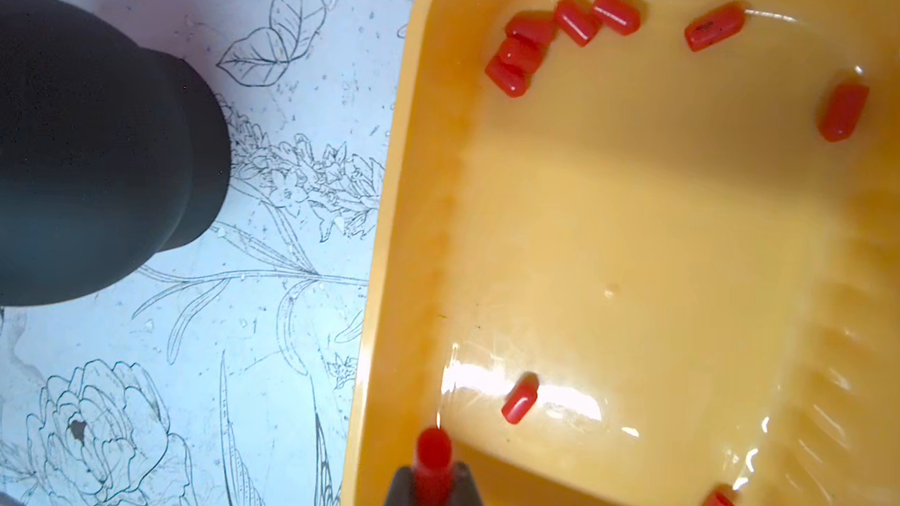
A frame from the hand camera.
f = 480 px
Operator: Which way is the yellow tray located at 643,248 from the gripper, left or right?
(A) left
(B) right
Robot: B
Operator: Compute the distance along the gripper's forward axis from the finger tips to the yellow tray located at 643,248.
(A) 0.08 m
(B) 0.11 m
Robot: B
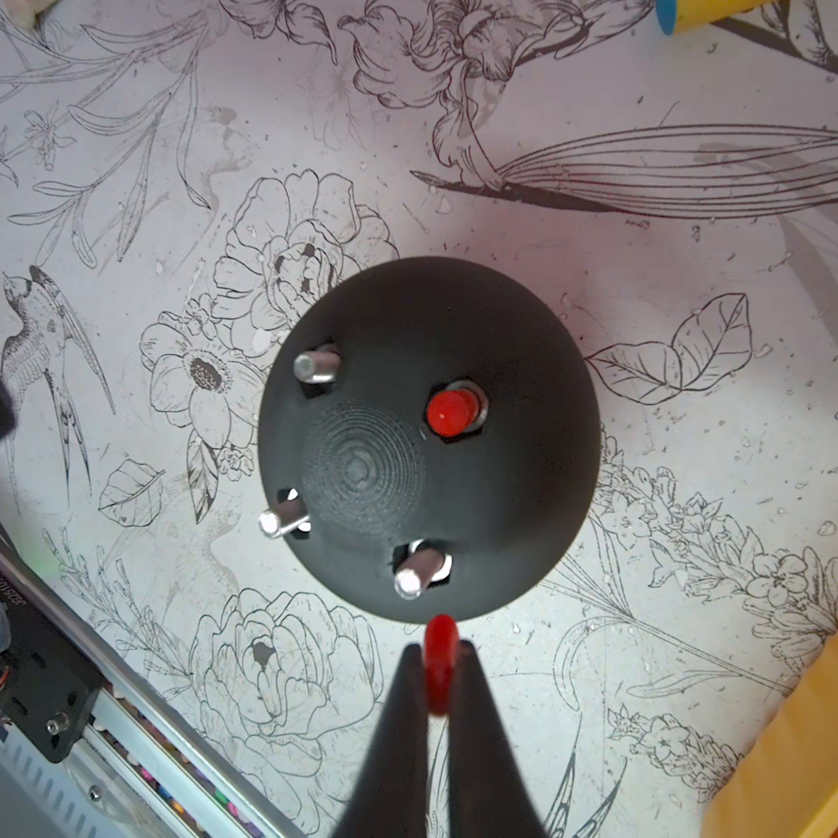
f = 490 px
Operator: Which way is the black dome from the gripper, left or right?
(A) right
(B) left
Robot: A
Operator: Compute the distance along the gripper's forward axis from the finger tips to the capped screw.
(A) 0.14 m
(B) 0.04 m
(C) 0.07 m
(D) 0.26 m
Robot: B
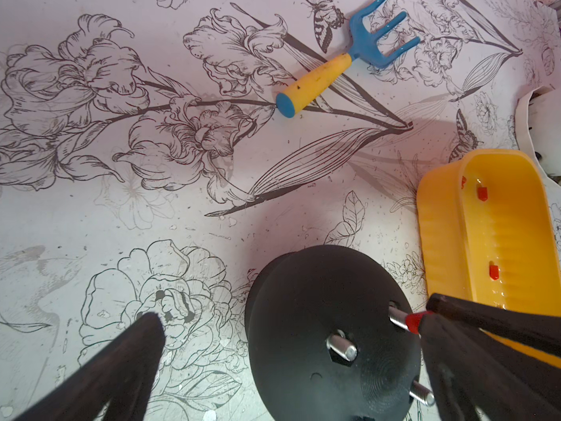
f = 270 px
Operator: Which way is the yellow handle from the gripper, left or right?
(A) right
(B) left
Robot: A
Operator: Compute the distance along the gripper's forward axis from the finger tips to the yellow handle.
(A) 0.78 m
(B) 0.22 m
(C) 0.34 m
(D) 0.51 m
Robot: B
